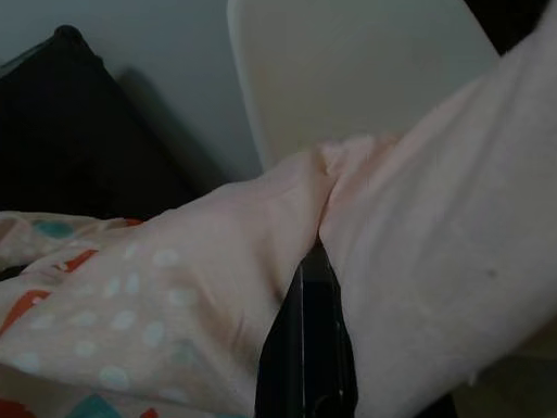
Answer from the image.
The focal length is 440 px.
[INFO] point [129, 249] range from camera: 12.2 centimetres
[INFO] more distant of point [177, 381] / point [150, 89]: point [150, 89]
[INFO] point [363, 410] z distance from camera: 6.4 centimetres
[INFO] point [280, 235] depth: 10.8 centimetres
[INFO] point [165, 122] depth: 87.2 centimetres
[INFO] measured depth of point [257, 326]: 9.9 centimetres
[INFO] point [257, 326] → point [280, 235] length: 2.2 centimetres
